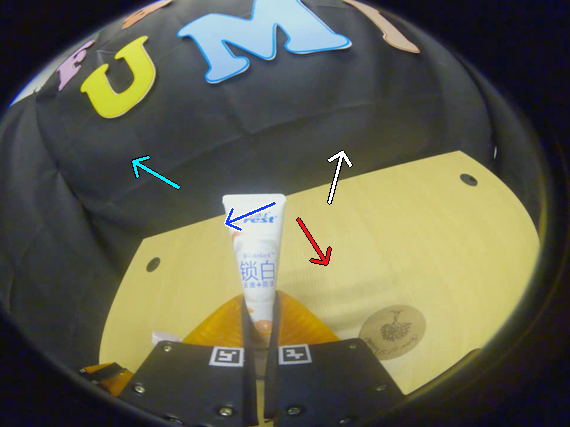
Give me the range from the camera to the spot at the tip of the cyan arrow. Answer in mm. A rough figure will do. 423 mm from the camera.
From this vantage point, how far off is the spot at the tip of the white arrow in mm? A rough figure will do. The depth is 454 mm.
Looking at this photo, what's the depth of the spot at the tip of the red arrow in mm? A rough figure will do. The camera is 302 mm from the spot at the tip of the red arrow.
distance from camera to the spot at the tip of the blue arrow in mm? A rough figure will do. I'd say 462 mm.
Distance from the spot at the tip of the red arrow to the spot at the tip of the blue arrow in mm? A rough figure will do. About 277 mm, straight-line.
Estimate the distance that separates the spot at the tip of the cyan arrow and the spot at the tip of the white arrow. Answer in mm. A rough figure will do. 605 mm or so.
